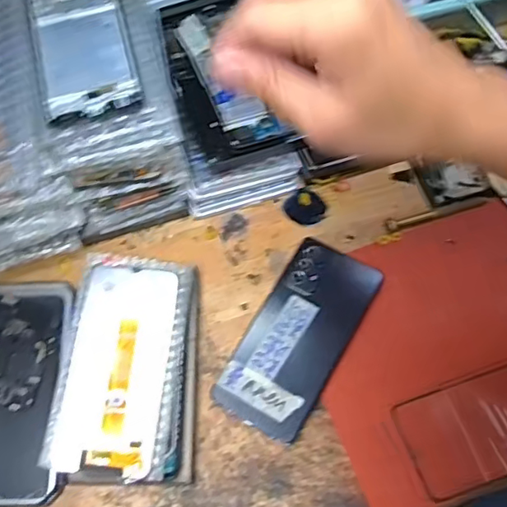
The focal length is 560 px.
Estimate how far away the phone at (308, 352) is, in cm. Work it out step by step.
Edge pixels: (344, 253), (246, 423)
Actual size across the view: about 15.8 cm
Size in the image = sqrt((344 - 246)^2 + (423 - 253)^2) = 196 px
Depth = focal length * actual size / size in the image = 560 * 15.8 / 196 = 45.1 cm
